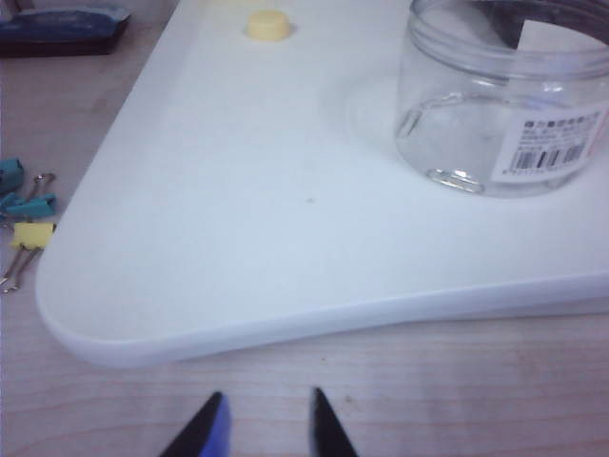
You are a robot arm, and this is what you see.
- how far ahead along the gripper direction is the yellow clip
Measure in centimetres. Tell me briefly.
- Looks like 17.2 centimetres.
- gripper has to go left to reach the yellow clip?
- yes
- What advance is still needed to bring the fingertips level with the yellow round cap (centimetres)? Tell me briefly.
- Still 30.3 centimetres.
- As seen by the hand camera, should the hand move up or down to line up on the yellow round cap? Tell me briefly.
- In the picture, up.
